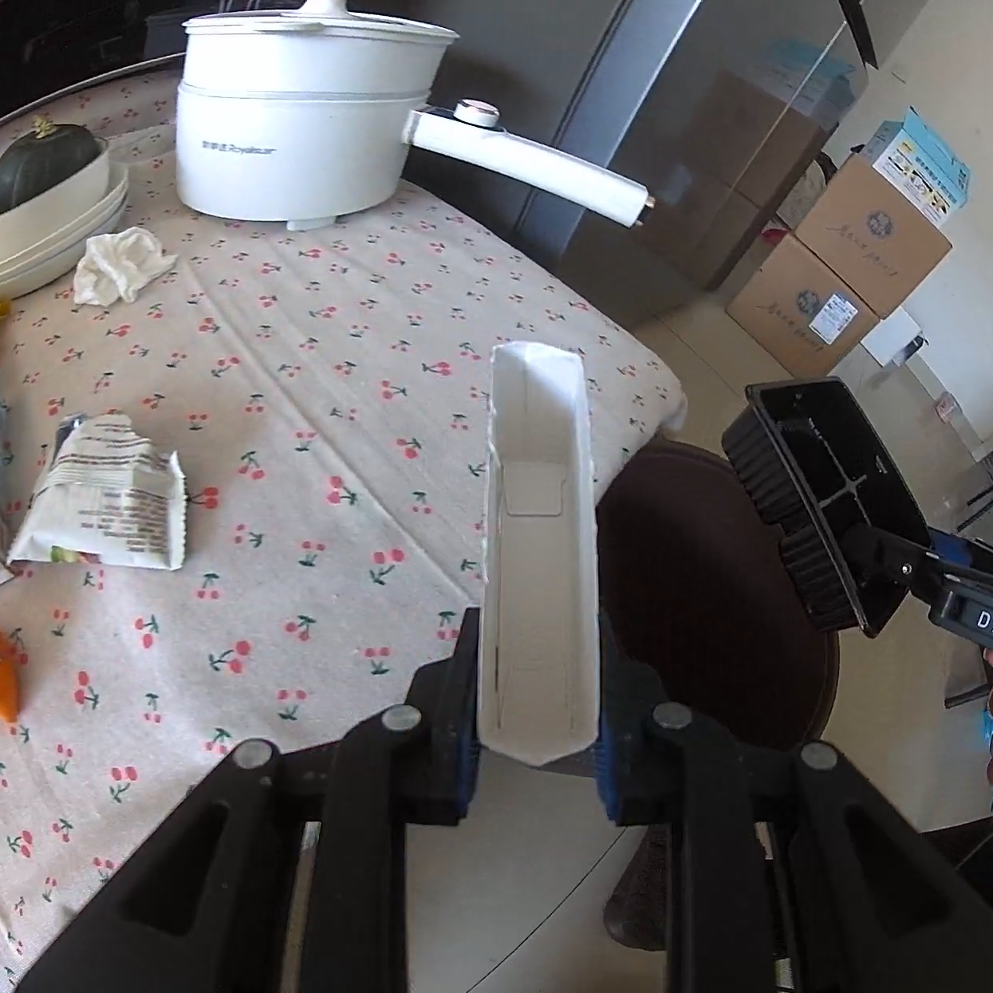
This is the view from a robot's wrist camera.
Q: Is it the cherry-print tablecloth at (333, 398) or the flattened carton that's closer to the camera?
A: The flattened carton.
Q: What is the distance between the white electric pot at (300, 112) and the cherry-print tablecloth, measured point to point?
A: 21.6cm.
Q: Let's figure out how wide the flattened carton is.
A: 2.3cm.
